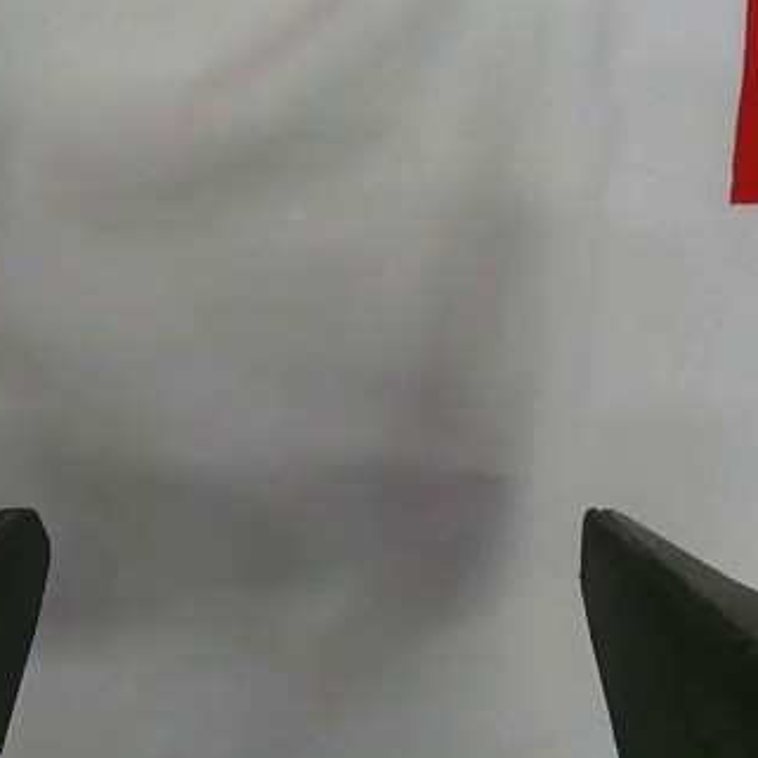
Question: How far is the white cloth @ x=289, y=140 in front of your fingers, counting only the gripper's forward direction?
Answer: Looks like 0.056 meters.

